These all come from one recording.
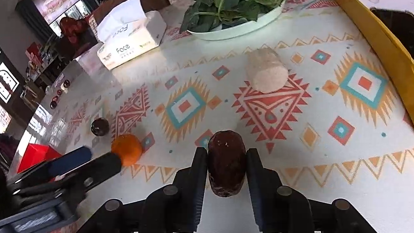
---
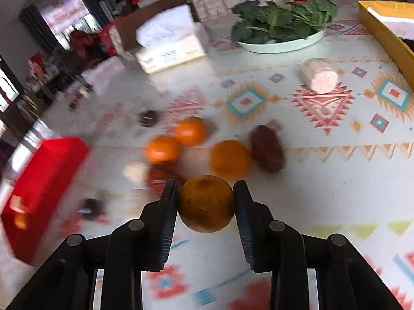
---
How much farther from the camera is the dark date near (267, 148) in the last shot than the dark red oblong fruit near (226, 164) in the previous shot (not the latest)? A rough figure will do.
2 in
